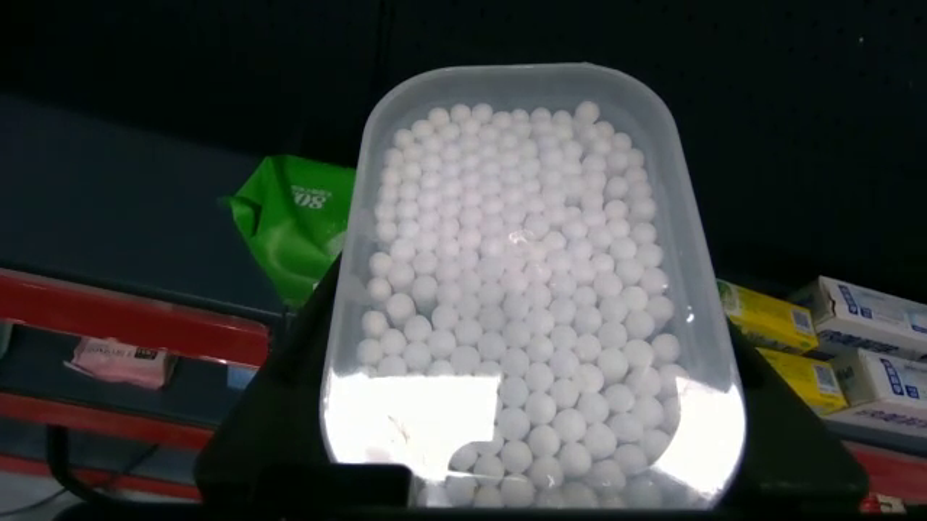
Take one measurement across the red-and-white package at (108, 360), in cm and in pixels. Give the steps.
Actual size ≈ 12.7 cm
Opposite edges: (75, 353), (170, 373)
Apparent size = √((170 − 75)² + (373 − 353)²) = 97 px
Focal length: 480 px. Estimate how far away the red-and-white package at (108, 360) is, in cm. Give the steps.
Depth = focal length × actual size ÷ apparent size = 480 × 12.7 ÷ 97 = 62.8 cm
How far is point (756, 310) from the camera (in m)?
0.363
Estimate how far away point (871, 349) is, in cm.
38.9
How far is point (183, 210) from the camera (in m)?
0.356
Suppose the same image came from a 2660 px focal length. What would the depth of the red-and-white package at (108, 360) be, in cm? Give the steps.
Depth = focal length × actual size ÷ apparent size = 2660 × 12.7 ÷ 97 = 348.3 cm
